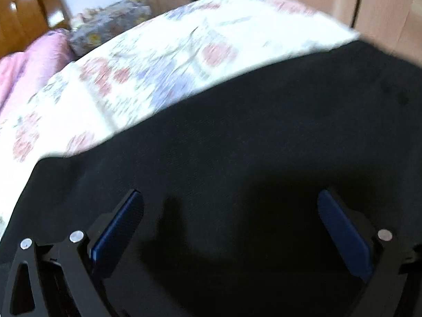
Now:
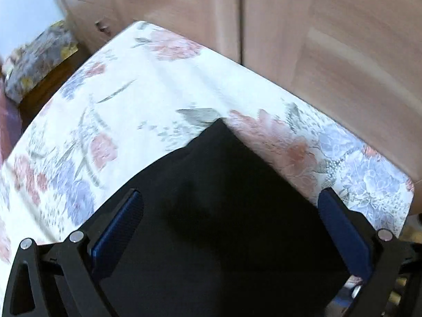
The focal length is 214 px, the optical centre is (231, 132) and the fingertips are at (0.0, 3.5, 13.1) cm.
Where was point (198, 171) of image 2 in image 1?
[319, 82]
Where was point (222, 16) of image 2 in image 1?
out of view
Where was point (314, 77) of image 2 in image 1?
[414, 45]
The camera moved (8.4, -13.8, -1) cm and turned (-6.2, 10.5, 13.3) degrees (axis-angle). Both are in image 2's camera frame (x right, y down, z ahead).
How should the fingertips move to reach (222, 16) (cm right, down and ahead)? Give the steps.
Same point in image 1: out of view, so can't triangulate
Estimated depth ≈ 25.0 cm
Right of the camera ≈ -1.2 cm
Down from the camera ≈ -15.2 cm
From the fingertips = (right, down, depth) - fingertips = (-1.2, -15.2, 25.0) - (0.0, 3.5, 13.1) = (-1.2, -18.7, 11.9) cm
Would closing now pinch that exact spot? no
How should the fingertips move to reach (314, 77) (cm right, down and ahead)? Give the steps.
Same point in image 1: (414, 45)
Lens distortion: too large to triangulate
Estimated depth ≈ 23.5 cm
Right of the camera ≈ 9.8 cm
Down from the camera ≈ -6.5 cm
From the fingertips = (right, down, depth) - fingertips = (9.8, -6.5, 23.5) - (0.0, 3.5, 13.1) = (9.8, -10.0, 10.4) cm
Would closing now pinch that exact spot? no
